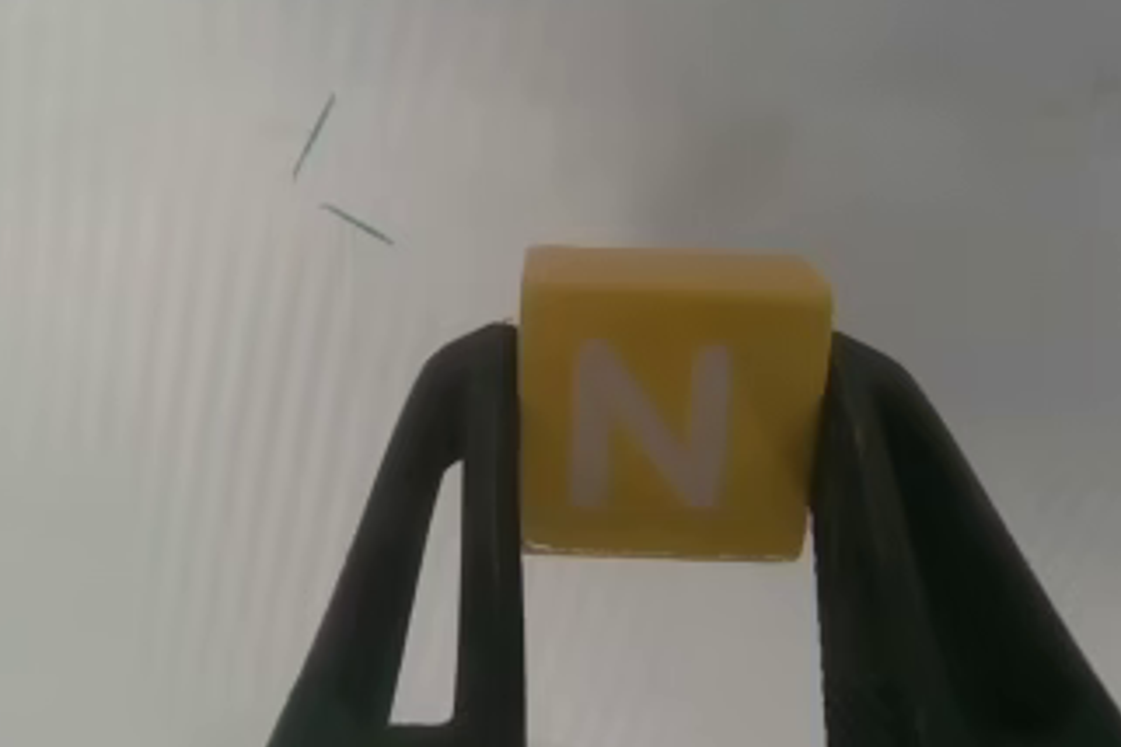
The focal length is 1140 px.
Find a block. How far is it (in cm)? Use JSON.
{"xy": [668, 336], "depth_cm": 10.9}
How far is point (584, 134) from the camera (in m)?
0.152
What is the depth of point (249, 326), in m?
0.163
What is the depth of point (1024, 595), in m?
0.086
